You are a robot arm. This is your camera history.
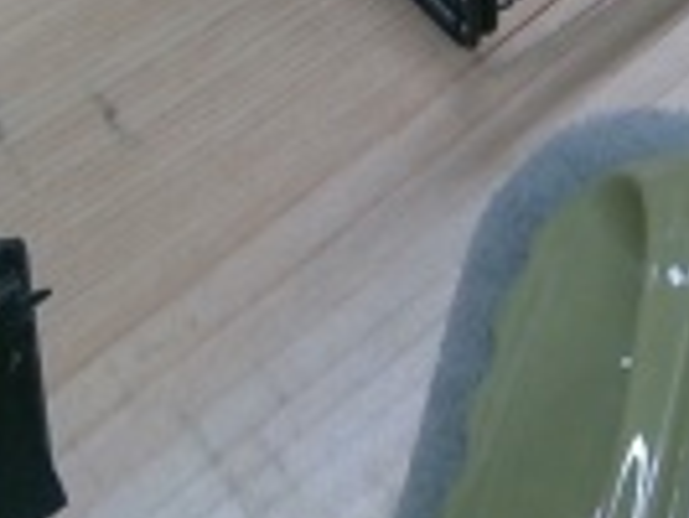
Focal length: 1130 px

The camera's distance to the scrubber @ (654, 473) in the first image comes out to 6.0 inches.
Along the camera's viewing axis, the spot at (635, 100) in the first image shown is 8.7 inches out.
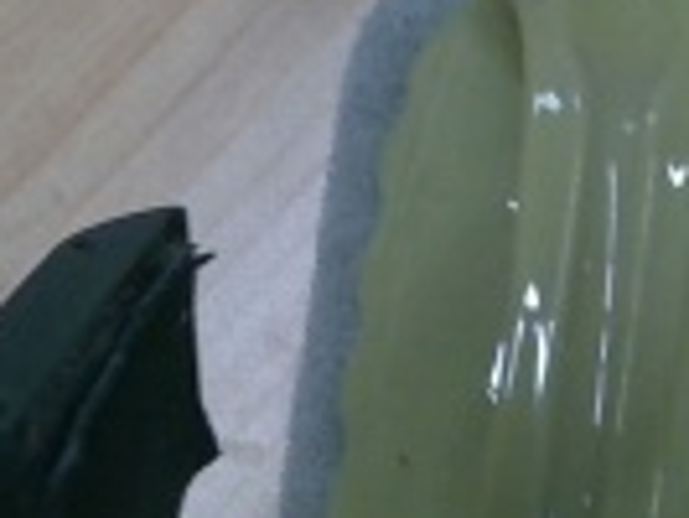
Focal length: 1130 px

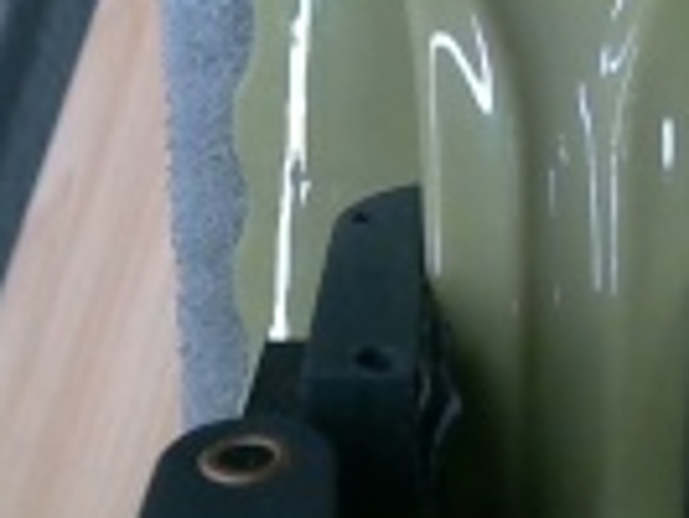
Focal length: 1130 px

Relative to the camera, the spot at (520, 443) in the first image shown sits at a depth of 6.5 inches.
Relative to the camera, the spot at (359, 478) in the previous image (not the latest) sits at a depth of 6.0 inches.
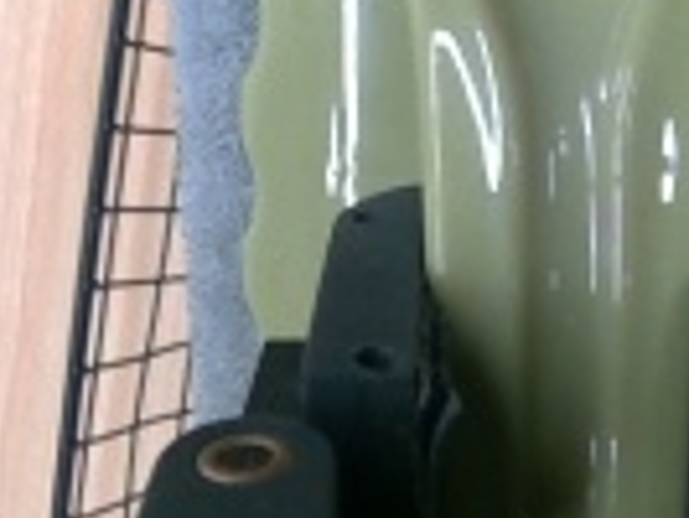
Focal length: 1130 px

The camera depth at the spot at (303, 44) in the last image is 3.9 inches.
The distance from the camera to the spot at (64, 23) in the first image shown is 9.6 inches.
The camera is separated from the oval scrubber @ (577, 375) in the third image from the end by 5.5 inches.
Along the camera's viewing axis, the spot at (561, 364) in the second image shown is 5.5 inches out.
